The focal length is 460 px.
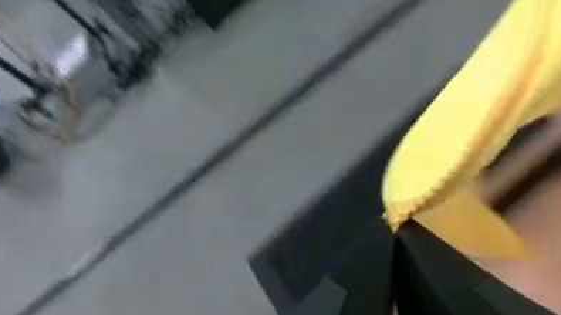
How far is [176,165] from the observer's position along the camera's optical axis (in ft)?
7.193

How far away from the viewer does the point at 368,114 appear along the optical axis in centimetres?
173.3

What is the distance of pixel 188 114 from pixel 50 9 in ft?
4.215

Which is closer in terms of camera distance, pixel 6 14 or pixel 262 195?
pixel 262 195

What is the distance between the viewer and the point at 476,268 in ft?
0.236

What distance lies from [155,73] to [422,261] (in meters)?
2.809

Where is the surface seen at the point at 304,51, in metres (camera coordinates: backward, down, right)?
(-2.146, -0.492, 0.118)

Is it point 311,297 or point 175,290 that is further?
point 175,290

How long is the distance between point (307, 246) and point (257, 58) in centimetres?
158.2

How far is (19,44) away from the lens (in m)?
2.980

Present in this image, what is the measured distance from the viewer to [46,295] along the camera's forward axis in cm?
216.5

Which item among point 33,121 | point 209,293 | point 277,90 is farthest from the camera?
point 33,121

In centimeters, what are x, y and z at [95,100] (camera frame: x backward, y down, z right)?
(-291.8, -34.3, -108.5)

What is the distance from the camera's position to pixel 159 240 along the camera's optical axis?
6.485ft

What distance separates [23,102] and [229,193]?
6.016 feet

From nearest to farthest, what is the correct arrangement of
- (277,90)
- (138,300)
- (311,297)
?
(311,297), (138,300), (277,90)

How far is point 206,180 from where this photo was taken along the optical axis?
2.025 metres

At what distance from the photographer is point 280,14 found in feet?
7.906

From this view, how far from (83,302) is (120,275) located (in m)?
0.197

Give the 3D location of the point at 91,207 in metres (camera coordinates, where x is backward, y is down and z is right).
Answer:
(-2.354, 0.243, -0.895)

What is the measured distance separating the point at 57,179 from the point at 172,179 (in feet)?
2.857

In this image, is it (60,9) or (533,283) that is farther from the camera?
(60,9)

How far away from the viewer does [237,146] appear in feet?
6.667
